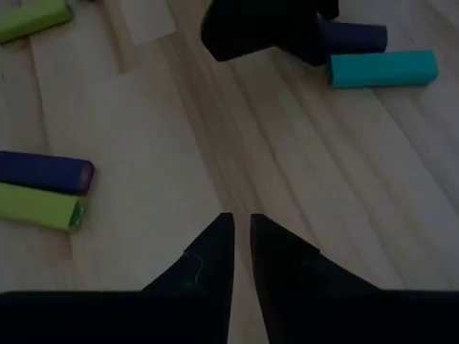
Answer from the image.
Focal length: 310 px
**Question:** Which direction, right or left, would the yellow-green block at pixel (43, 208) travel in this view if relocated to the gripper's other side? Return JSON.
**Answer:** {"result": "right"}

**Question:** If your eyes travel down the frame, which of the teal oblong plastic block at pixel (406, 68) or the yellow-green block at pixel (43, 208) is the final one they meet? Return JSON.
**Answer:** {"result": "the yellow-green block"}

**Question:** Does the yellow-green block at pixel (43, 208) come after or before the image centre in a right-to-left scan? Return JSON.
**Answer:** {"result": "after"}

**Question:** To move the teal oblong plastic block at pixel (406, 68) farther from the middle of the picture, which way would it have to go, left or right? Return JSON.
**Answer:** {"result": "right"}

